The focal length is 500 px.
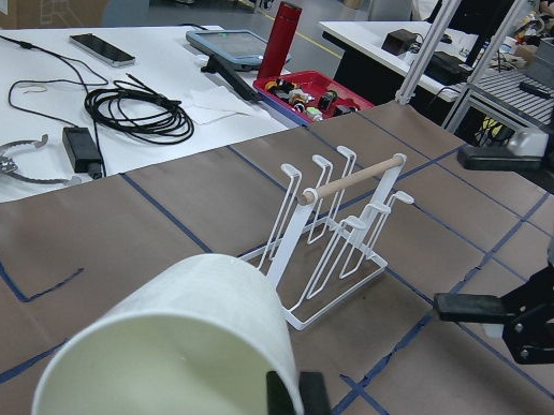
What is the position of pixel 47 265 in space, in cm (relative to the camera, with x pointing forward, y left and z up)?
(58.7, 27.5, -6.9)

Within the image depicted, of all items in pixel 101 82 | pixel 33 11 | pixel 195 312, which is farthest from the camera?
pixel 33 11

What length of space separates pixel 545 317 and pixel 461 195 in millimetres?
858

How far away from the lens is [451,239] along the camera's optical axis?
941 mm

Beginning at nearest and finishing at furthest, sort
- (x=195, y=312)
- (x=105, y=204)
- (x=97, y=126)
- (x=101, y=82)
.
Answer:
1. (x=195, y=312)
2. (x=105, y=204)
3. (x=97, y=126)
4. (x=101, y=82)

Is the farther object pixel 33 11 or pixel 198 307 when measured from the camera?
pixel 33 11

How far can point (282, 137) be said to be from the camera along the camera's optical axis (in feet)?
3.45

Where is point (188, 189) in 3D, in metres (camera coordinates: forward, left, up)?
(0.802, 0.143, 0.029)

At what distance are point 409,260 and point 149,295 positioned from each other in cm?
74.1

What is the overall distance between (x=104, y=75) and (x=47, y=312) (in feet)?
2.59

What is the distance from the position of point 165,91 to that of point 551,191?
3.523 ft

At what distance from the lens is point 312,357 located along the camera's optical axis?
60.8cm

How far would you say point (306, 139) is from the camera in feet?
3.55

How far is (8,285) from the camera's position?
54.7 centimetres

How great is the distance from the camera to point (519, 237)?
1037mm

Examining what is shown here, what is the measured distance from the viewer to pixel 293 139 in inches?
41.86

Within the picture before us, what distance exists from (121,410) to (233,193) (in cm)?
66.3

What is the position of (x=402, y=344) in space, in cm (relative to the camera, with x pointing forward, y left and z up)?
(67.6, -17.0, -18.7)

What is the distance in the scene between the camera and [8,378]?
46.5 cm

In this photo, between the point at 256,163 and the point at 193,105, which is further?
the point at 193,105

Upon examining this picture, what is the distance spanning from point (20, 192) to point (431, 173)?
845 mm

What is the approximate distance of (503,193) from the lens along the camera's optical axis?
1186mm

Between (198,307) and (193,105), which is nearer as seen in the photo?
(198,307)
